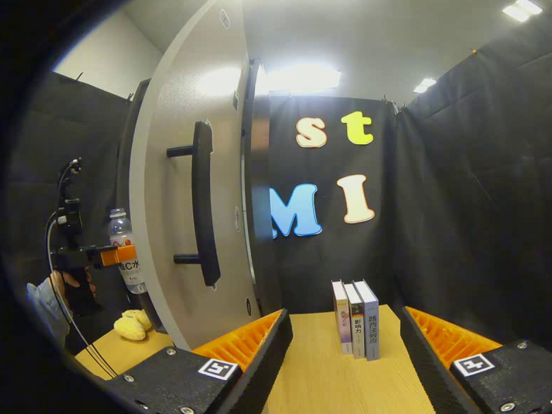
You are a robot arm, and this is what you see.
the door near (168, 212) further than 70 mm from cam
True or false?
true
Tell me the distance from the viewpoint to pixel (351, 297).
approx. 511 mm
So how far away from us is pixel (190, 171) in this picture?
approx. 220 mm
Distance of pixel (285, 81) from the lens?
approx. 2450 mm
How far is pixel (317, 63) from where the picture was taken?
approx. 2082 mm
